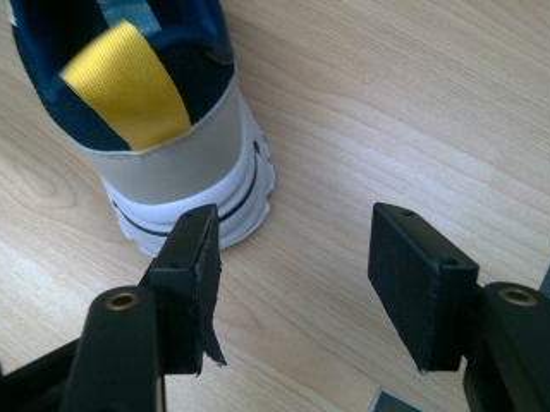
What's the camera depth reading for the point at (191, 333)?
7.4 centimeters
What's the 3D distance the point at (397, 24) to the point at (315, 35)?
4.9 centimeters
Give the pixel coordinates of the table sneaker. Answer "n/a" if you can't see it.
(165, 136)
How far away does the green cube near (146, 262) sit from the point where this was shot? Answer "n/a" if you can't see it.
n/a
